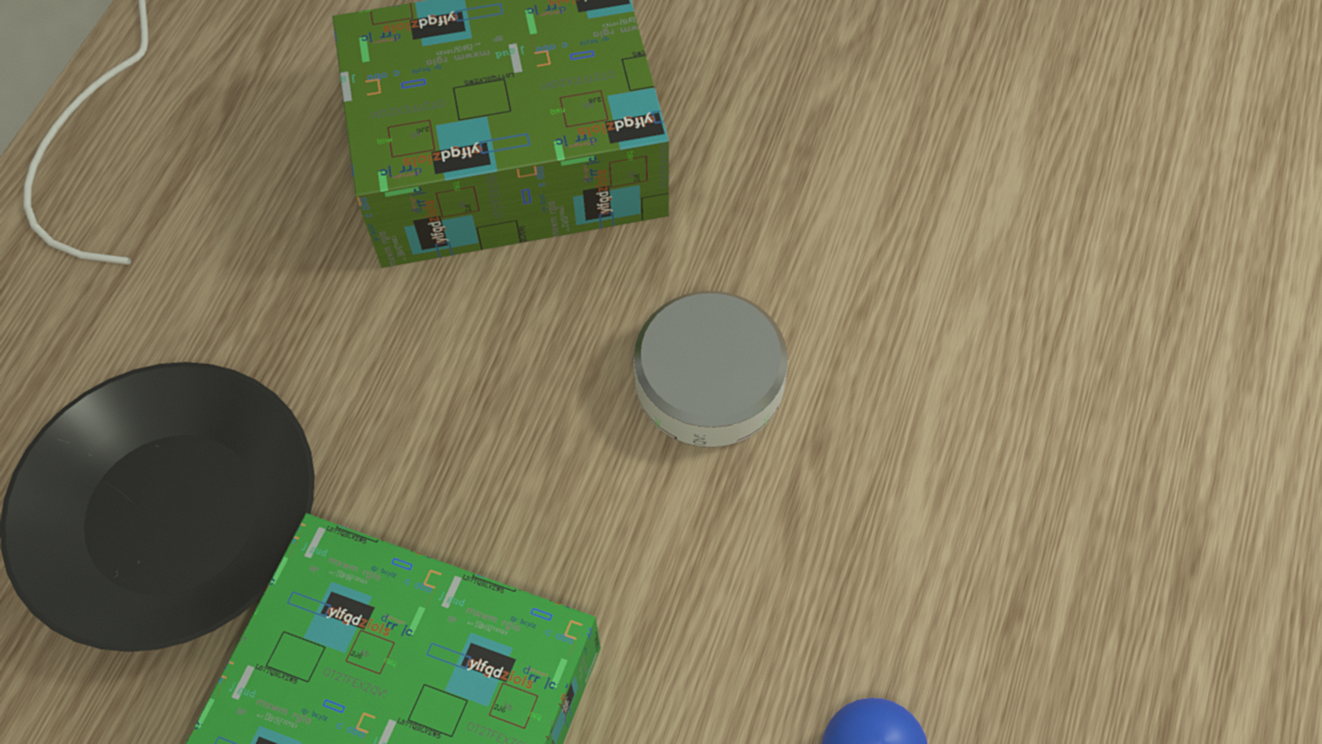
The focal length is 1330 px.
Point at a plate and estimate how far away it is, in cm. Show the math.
Location: (156, 506)
Endpoints: (75, 641), (232, 370)
Size in pixels = √((232 - 75)² + (641 - 370)²) = 313 px
True size ≈ 16.3 cm
Depth = focal length · true size / size in pixels = 1330 · 16.3 / 313 = 69.3 cm
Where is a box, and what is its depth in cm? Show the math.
Location: (499, 123)
Endpoints: (348, 143), (655, 93)
Size in pixels = √((655 - 348)² + (143 - 93)²) = 311 px
True size ≈ 17.6 cm
Depth = focal length · true size / size in pixels = 1330 · 17.6 / 311 = 75.3 cm
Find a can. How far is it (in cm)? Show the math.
Location: (710, 368)
Endpoints: (710, 291), (710, 447)
Size in pixels = 447 - 291 = 156 px
True size ≈ 8.8 cm
Depth = focal length · true size / size in pixels = 1330 · 8.8 / 156 = 75.0 cm
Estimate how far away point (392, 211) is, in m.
0.75
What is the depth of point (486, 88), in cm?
76.7
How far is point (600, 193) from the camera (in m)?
0.78
